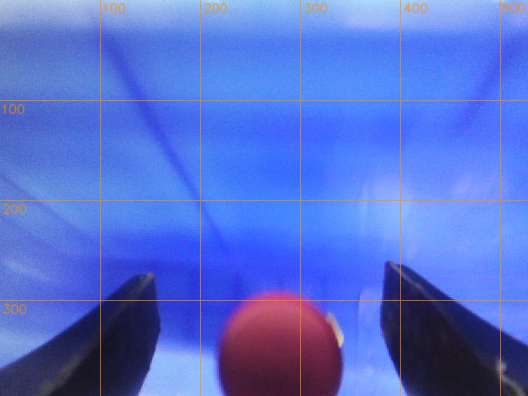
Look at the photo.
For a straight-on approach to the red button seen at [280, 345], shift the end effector 0 cm right and 2 cm down.
